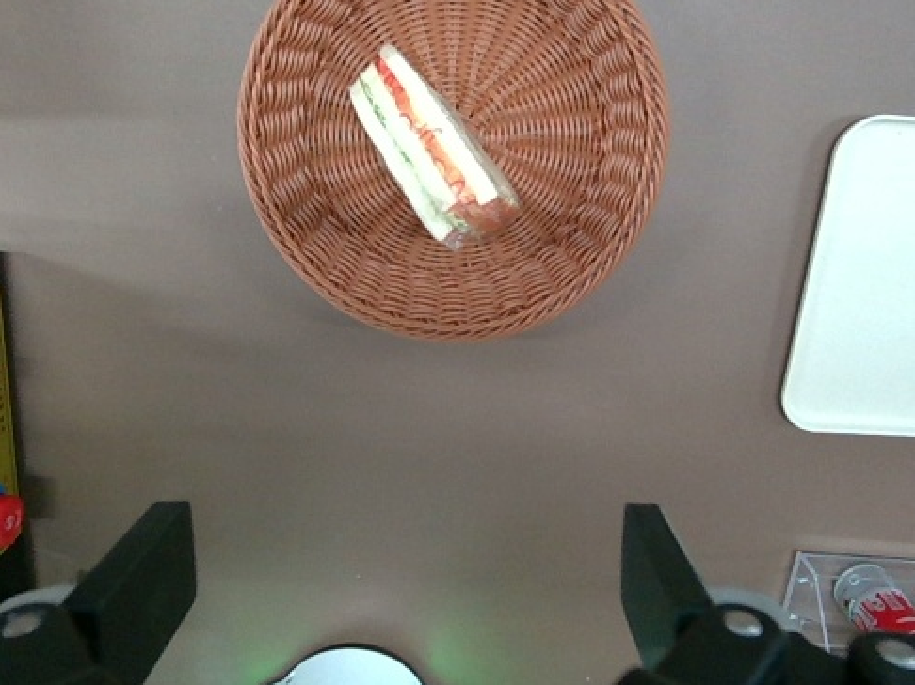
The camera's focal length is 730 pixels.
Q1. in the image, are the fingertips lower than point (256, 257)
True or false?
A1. True.

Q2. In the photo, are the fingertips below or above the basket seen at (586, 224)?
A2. Below.

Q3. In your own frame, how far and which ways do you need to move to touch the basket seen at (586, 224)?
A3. 4.0 inches to the right, 1.2 inches up, 15.4 inches forward.

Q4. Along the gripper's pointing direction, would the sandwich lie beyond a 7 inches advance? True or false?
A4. True.

